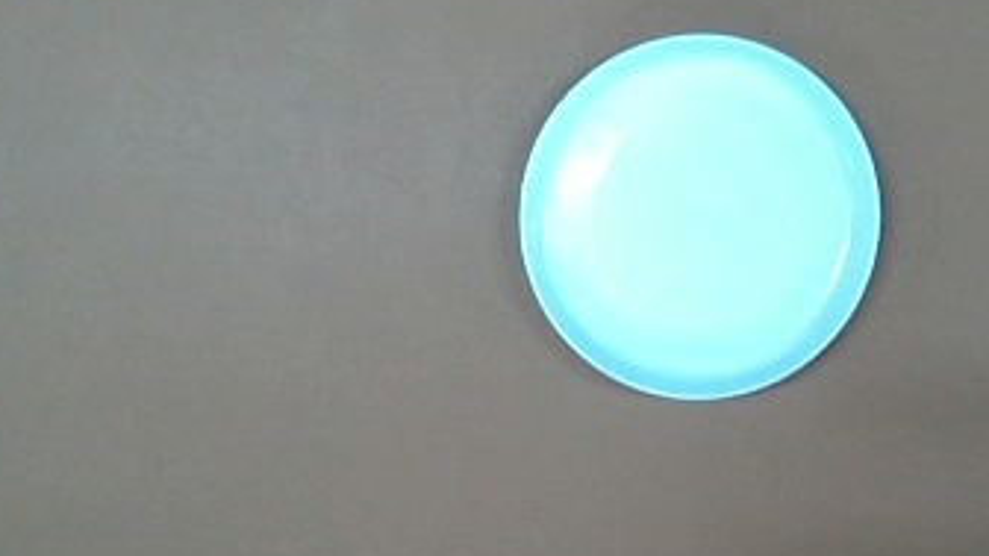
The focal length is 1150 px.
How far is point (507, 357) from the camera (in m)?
0.62
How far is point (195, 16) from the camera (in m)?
0.60
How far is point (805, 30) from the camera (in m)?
0.59
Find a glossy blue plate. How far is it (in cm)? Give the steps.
Position in the image: (702, 192)
Opposite edges: (700, 36), (700, 398)
Apparent size = 398 - 36 = 362 px
Physical size: about 18.5 cm
Distance = focal length * physical size / apparent size = 1150 * 18.5 / 362 = 58.8 cm
